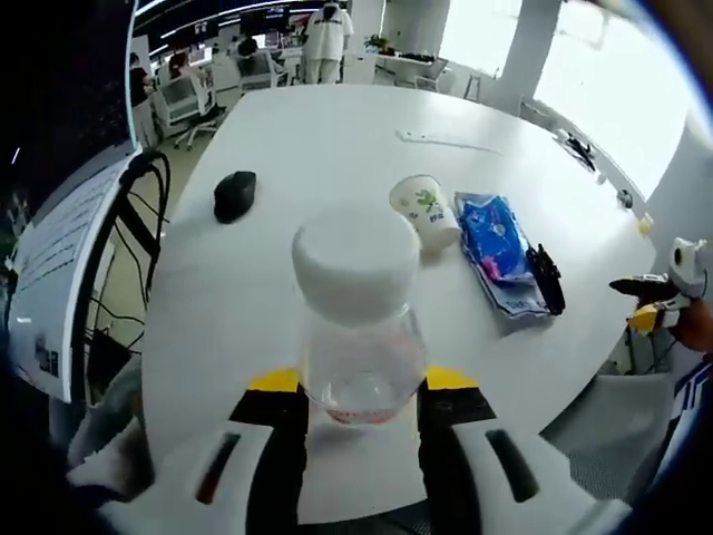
> Estimate the camera's range to the spot at column 208, row 104. A rough figure will do.
roughly 170 cm
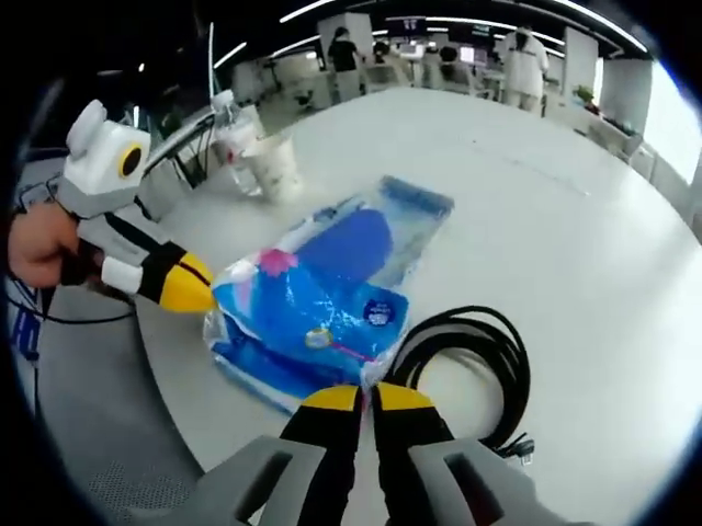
> Estimate the camera's range to the spot at column 360, row 391. A rough figure will do.
roughly 10 cm
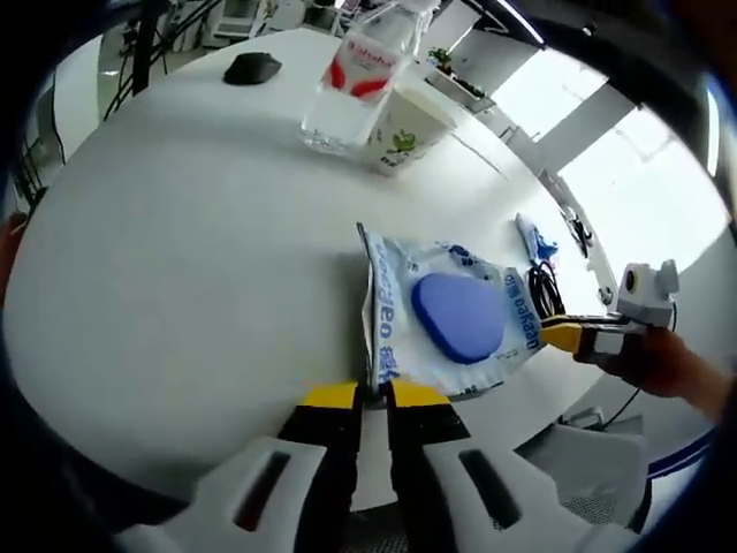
> Estimate the camera's range to the spot at column 180, row 167. A rough figure will do.
roughly 12 cm
